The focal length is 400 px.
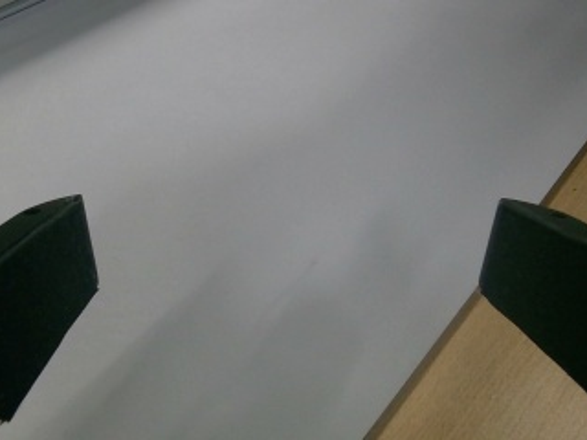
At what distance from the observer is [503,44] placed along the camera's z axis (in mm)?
213

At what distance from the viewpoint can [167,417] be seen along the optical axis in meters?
0.109

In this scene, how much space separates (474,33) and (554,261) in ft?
0.594

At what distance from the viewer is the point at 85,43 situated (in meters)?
0.189

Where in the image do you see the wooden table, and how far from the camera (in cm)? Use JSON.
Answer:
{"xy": [514, 393], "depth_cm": 14.0}

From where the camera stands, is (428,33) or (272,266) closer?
(272,266)

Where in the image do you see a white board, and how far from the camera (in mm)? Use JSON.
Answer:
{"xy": [239, 138], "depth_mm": 165}

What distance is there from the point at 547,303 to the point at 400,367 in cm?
5.6

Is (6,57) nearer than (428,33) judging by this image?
Yes

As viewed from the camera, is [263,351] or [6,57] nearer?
[263,351]

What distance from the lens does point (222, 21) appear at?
206 mm

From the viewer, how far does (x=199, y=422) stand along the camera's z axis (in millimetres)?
109

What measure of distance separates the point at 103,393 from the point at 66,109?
0.122 metres

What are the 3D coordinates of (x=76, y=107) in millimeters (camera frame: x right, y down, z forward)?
(-95, -50, 167)

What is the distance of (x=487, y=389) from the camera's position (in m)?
0.140

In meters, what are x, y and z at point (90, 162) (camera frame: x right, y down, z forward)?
(-0.081, -0.023, 0.152)

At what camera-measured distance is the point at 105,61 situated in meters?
0.183

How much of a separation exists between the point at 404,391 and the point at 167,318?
0.077 metres

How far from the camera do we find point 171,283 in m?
0.130
